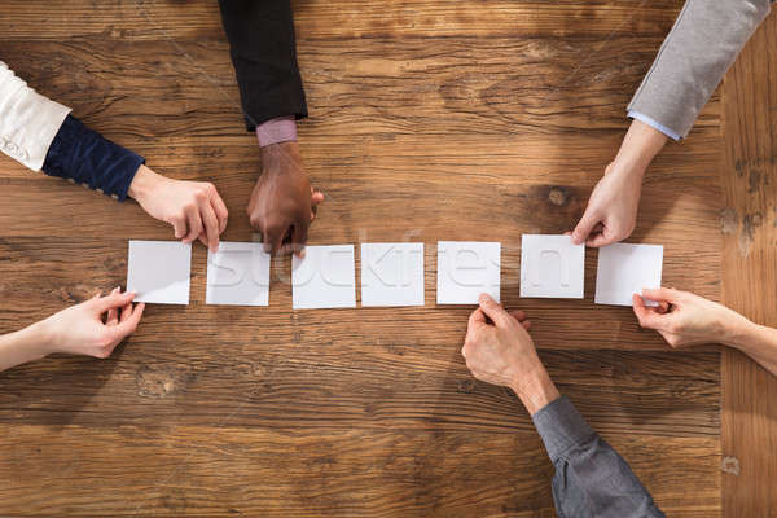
The real-world width of the blank white paper card at pixel (159, 271) is close to one hundred one millimetres.
The depth of the blank white paper card at pixel (159, 271) is seven hundred sixty-five millimetres.
